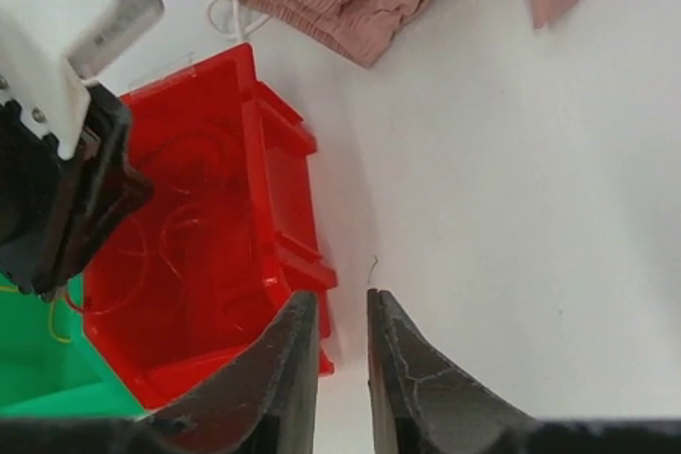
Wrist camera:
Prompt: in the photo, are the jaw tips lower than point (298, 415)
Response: No.

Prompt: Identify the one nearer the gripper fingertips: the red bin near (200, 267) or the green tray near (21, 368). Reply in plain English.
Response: The red bin is closer.

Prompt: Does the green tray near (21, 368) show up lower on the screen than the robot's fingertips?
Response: Yes.

